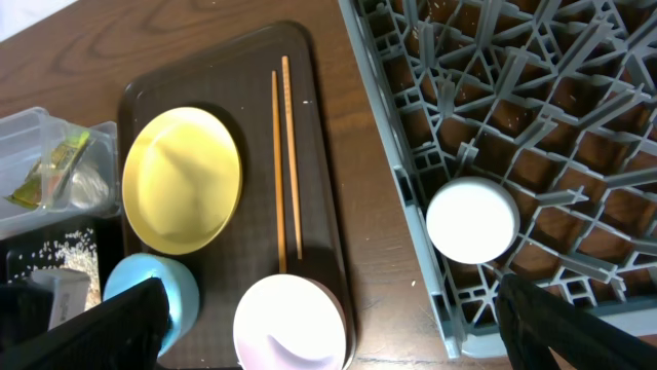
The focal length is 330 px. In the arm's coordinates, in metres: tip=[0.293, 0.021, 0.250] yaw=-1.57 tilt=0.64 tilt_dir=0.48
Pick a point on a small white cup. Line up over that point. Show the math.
Small white cup: pixel (472, 219)
Spot straight below the gripper: (410, 249)
Offset right in the image ≈ 0.051 m
Offset up in the image ≈ 0.027 m
Image right, in the arm's axes = (cos(yaw), sin(yaw)) = (cos(-1.57), sin(-1.57)) = (0.001, -1.000)
Image up, in the arm's axes = (-sin(yaw), cos(yaw)) = (1.000, 0.001)
Move = offset right × image right + offset up × image up = 0.051 × (0.001, -1.000) + 0.027 × (1.000, 0.001) = (0.027, -0.051) m
Goal = tip + move = (0.293, 0.021) + (0.027, -0.051) = (0.320, -0.030) m
Length of the move = √(0.027² + (-0.051)²) = 0.058 m
Lined up before the move (within 0.02 m)? 0.058 ≥ 0.02, so no
